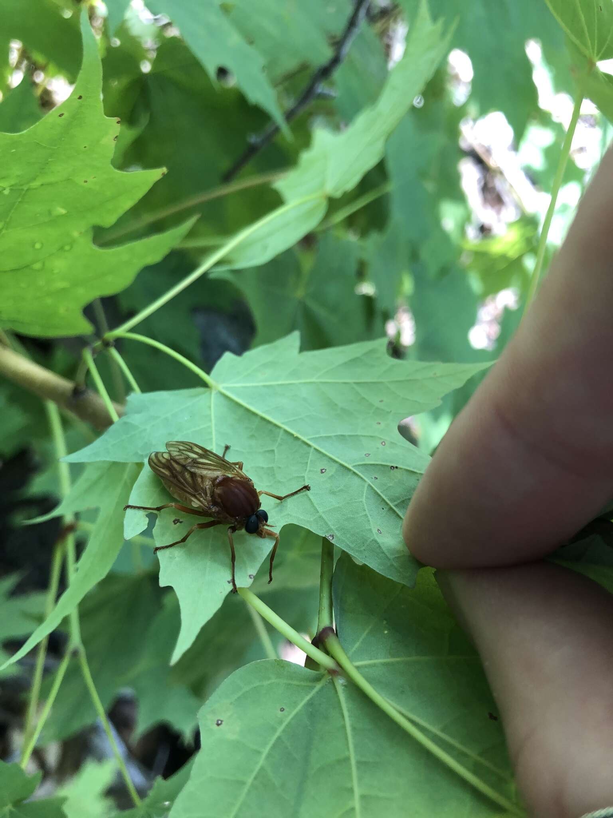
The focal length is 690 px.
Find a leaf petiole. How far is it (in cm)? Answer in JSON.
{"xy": [553, 201], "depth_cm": 8.5}
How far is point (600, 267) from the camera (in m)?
0.056
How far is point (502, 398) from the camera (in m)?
0.065
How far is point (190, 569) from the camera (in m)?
0.071
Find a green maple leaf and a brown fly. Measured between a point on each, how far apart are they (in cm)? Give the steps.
Green maple leaf: at (287, 455), depth ≈ 8.1 cm
Brown fly: at (212, 492), depth ≈ 8.1 cm
Gap across the image ≈ 1.0 cm
Depth gap = 8.1 − 8.1 = 0.0 cm
Distance = √(gap across the image² + depth gap²) = √(1.0² + 0.0²) = 1.0 cm
